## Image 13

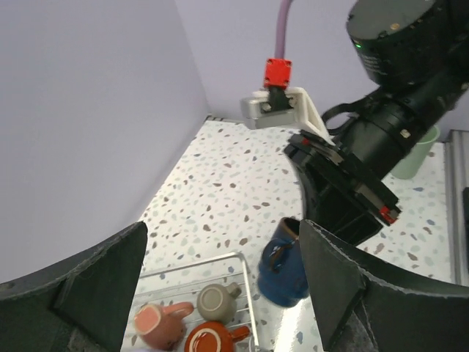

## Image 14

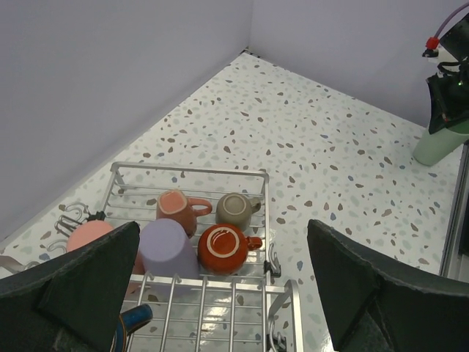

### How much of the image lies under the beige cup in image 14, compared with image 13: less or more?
More

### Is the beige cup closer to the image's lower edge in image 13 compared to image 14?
Yes

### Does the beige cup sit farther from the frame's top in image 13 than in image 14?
Yes

